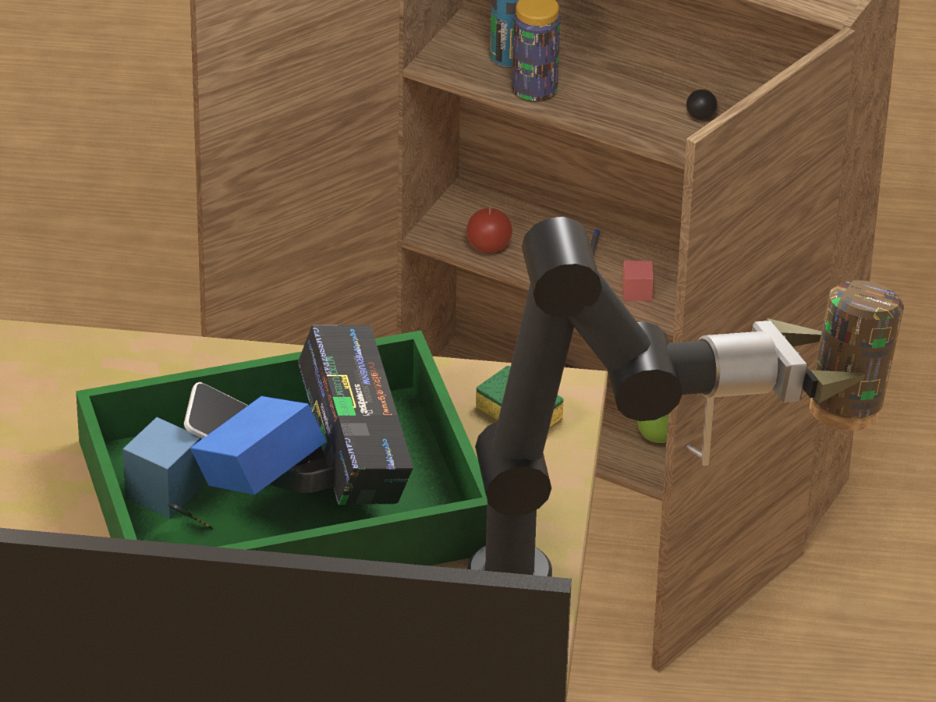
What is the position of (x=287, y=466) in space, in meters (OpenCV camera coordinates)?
(-0.195, 0.125, 4.304)

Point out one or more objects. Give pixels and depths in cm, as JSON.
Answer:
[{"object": "box", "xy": [258, 444], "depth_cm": 427.9}]

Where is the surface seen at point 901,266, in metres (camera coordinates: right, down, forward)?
(0.675, -0.132, 6.196)

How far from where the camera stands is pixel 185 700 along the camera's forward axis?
3987 mm

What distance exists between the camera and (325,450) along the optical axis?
437.2cm

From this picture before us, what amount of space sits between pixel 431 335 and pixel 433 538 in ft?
5.416

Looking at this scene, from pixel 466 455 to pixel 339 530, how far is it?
184 mm

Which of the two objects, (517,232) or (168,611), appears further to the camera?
(517,232)

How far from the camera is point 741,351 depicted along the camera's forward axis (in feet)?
13.396

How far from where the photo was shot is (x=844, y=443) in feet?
18.805

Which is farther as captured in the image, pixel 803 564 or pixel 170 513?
pixel 803 564

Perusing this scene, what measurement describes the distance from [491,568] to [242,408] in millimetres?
361

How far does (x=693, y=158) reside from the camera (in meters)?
4.924

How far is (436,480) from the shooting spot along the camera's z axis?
443.8cm

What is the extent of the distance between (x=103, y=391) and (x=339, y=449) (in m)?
0.292

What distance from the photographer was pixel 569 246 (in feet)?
13.112

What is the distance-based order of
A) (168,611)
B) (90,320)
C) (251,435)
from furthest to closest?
(90,320) > (251,435) > (168,611)

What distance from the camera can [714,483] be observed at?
5.372 metres
